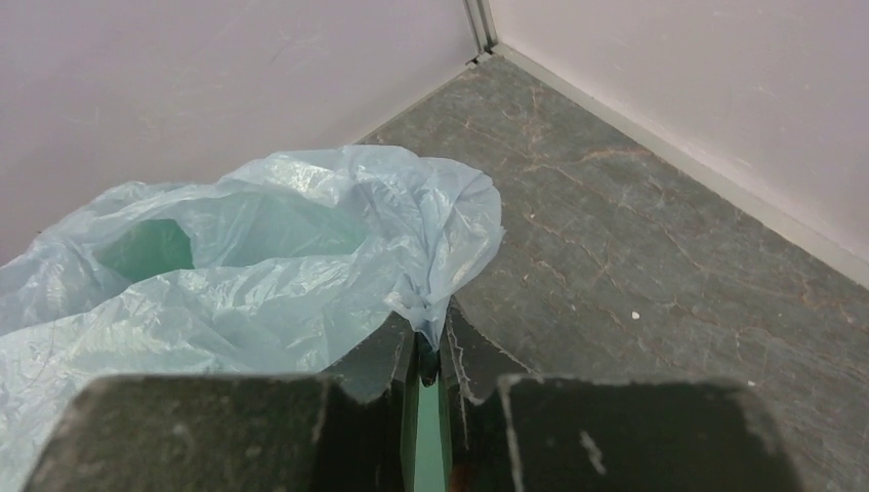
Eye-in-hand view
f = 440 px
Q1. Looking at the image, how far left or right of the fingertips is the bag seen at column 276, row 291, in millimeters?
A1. left 63

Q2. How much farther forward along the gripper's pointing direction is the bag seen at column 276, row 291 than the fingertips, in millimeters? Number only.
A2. 20

